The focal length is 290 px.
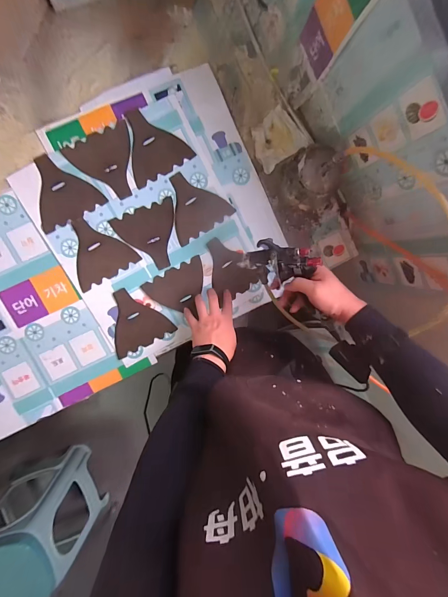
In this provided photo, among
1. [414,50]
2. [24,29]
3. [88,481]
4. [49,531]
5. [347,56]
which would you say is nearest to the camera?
[414,50]

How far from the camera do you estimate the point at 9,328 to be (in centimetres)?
62.6

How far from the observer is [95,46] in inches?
22.56

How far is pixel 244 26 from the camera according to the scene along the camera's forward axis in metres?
0.576

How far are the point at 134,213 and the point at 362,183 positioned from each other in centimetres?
46.7

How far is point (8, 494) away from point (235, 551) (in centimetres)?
157.6

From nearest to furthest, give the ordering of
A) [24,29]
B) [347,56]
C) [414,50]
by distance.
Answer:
[414,50], [347,56], [24,29]

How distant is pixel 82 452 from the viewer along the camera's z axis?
1395mm

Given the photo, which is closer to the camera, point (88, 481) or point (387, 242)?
point (387, 242)

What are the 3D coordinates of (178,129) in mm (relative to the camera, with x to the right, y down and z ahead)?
(-93, -355, 588)

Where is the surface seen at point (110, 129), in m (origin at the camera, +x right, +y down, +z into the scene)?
(-0.230, -0.344, 0.575)

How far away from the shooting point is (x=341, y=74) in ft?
1.530

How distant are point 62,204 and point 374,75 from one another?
0.600 m

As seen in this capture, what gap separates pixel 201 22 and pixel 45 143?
0.407 m

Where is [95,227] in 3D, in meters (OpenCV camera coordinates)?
(-0.268, -0.150, 0.602)

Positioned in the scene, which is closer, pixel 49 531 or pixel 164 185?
pixel 164 185

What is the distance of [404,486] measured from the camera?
0.227 meters

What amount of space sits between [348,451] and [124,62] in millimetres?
770

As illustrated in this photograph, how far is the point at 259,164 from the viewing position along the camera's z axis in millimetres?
613

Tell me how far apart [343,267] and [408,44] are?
48.7 centimetres

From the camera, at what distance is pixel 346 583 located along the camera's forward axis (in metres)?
0.180

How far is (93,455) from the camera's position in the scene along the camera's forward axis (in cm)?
145.0

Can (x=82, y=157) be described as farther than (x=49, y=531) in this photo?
No
